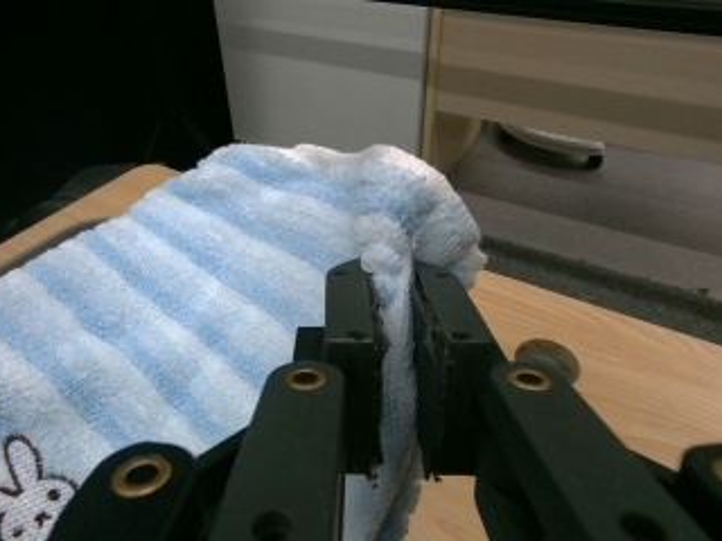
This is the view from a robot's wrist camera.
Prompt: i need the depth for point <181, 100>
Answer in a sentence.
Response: The range from the camera to point <181, 100> is 1478 mm.

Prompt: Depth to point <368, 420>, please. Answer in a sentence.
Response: In this image, the depth of point <368, 420> is roughly 79 mm.

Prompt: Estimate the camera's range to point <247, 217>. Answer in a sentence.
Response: Along the camera's viewing axis, point <247, 217> is 167 mm out.

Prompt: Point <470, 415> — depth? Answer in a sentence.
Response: From the viewpoint of this photo, point <470, 415> is 78 mm away.

